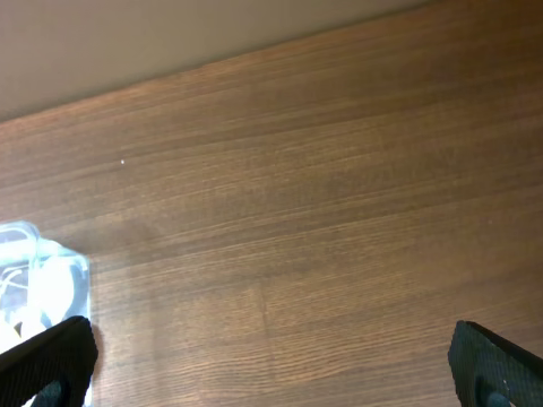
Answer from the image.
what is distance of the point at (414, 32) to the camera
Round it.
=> It's roughly 45 cm from the lens.
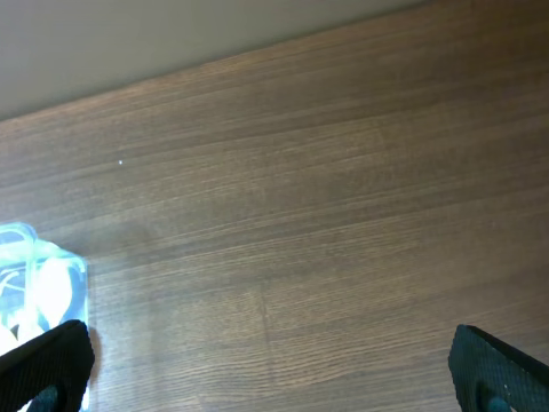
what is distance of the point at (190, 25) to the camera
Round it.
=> It's roughly 42 cm from the lens.
